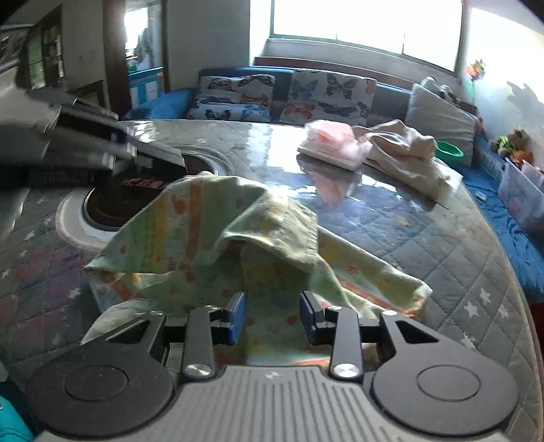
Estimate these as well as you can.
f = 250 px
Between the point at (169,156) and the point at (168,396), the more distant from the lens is the point at (169,156).
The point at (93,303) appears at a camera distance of 20.6 cm.
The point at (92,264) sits 22.0 cm from the camera.
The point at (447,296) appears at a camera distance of 22.9 cm.
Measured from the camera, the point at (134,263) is 22.6 cm away.
